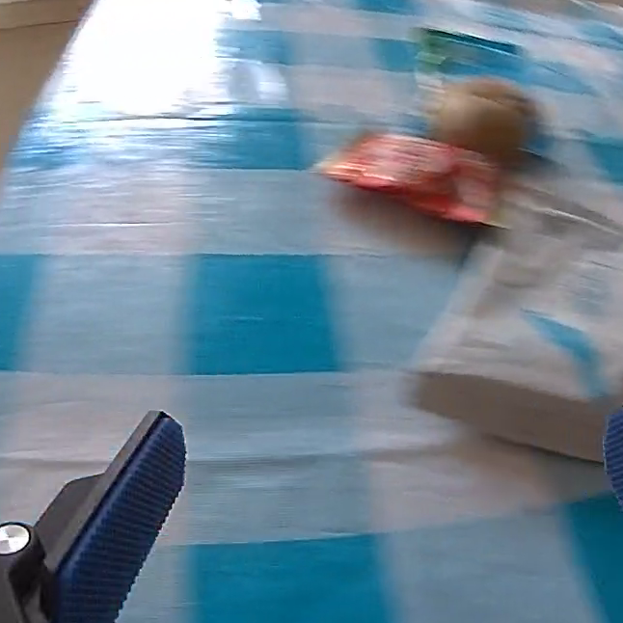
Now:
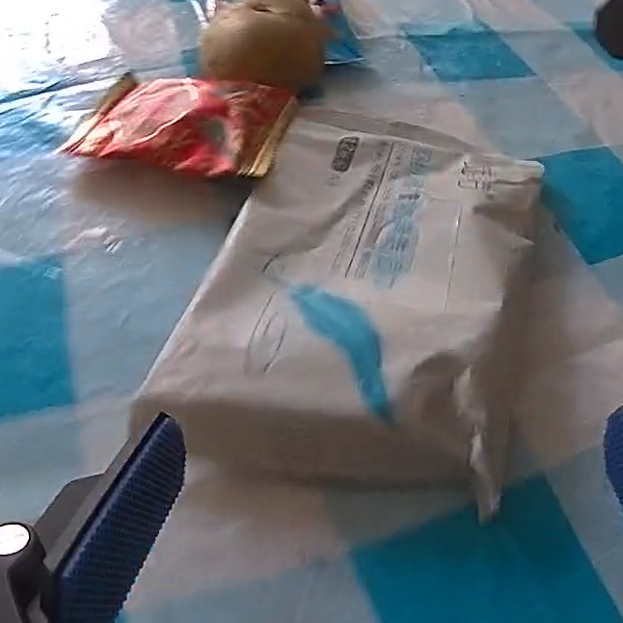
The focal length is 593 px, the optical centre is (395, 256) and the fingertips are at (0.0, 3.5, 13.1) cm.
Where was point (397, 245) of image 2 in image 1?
[598, 296]
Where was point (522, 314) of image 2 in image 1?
out of view
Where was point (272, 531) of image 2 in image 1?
[504, 482]
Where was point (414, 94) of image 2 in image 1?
[590, 187]
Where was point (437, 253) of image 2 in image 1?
out of view
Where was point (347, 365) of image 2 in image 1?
[578, 368]
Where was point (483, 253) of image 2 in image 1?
out of view
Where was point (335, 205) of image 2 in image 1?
[547, 260]
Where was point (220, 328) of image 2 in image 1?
[482, 329]
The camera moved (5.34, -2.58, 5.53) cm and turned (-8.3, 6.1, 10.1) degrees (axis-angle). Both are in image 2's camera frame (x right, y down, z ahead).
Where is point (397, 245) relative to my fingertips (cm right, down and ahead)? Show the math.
Match in image 1: (598, 296)
Lens distortion: too large to triangulate
Depth ≈ 17.4 cm
Right of the camera = (x − centre x) × depth ÷ focal length = (397 − 395) × 17.4 ÷ 593 = 0.1 cm
Down from the camera = (y − centre y) × depth ÷ focal length = (245 − 256) × 17.4 ÷ 593 = -0.3 cm
From the fingertips = (right, down, depth) − fingertips = (0.1, -0.3, 17.4) − (0.0, 3.5, 13.1) = (0.1, -3.8, 4.3) cm
Would the fingertips close on that exact spot? no
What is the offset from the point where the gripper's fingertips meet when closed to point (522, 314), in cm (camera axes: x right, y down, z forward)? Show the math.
Match in image 1: out of view, so can't triangulate
Depth ≈ 16.7 cm
Right of the camera = (x − centre x) × depth ÷ focal length = (522 − 395) × 16.7 ÷ 593 = 3.6 cm
Down from the camera = (y − centre y) × depth ÷ focal length = (314 − 256) × 16.7 ÷ 593 = 1.6 cm
From the fingertips = (right, down, depth) − fingertips = (3.6, 1.6, 16.7) − (0.0, 3.5, 13.1) = (3.6, -1.9, 3.6) cm
Would the fingertips close on that exact spot? no
